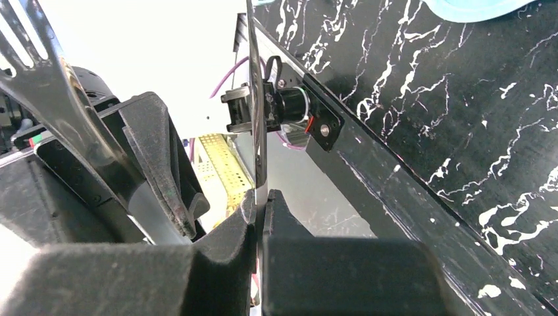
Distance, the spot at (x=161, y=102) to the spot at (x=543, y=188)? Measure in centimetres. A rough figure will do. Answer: 32
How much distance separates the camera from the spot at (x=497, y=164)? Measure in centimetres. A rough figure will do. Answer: 28
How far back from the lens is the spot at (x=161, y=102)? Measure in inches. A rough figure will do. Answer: 6
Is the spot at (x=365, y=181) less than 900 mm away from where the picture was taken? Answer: yes
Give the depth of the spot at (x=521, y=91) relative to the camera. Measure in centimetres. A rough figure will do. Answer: 25
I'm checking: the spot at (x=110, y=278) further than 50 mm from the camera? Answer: no
